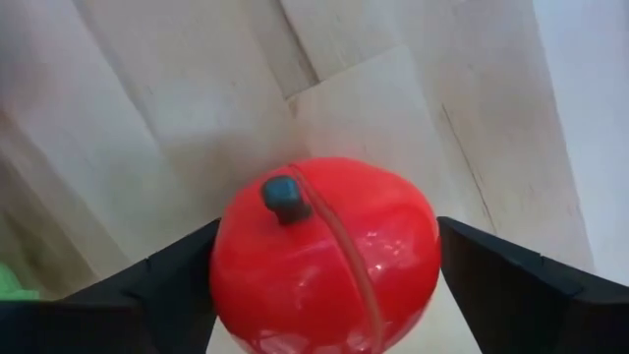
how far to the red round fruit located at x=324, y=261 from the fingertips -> 4.2 cm
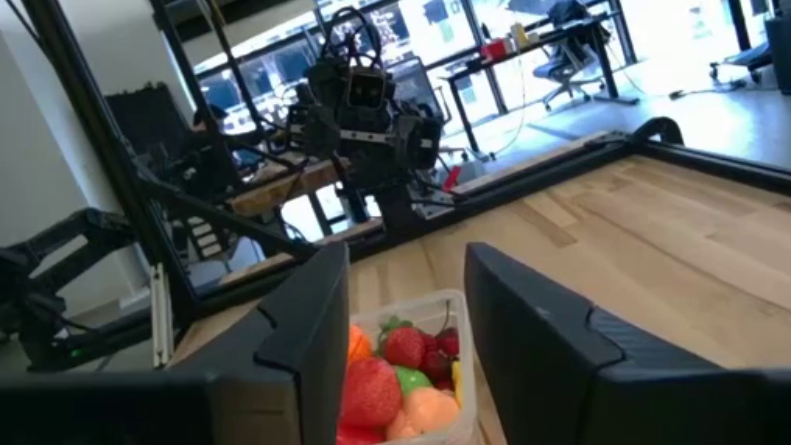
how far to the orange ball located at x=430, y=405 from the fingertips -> 24.8 cm
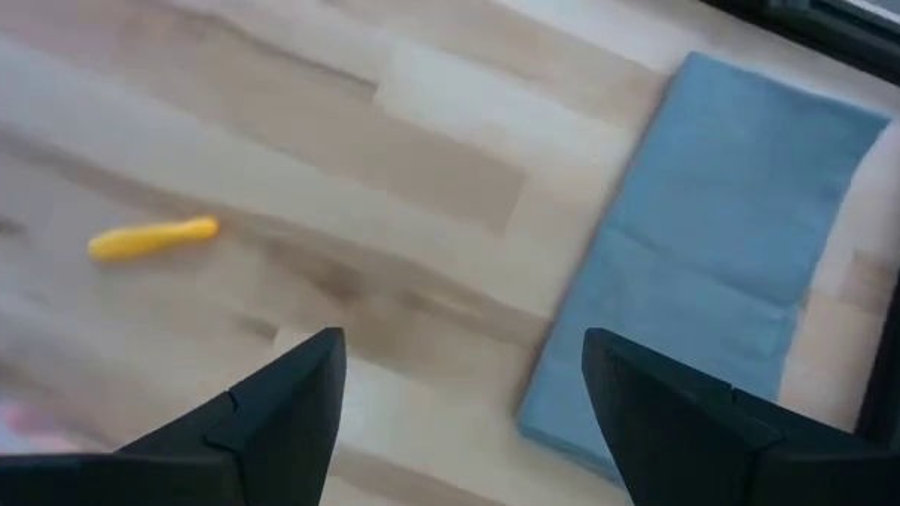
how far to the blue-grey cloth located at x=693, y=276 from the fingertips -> 21.0 cm
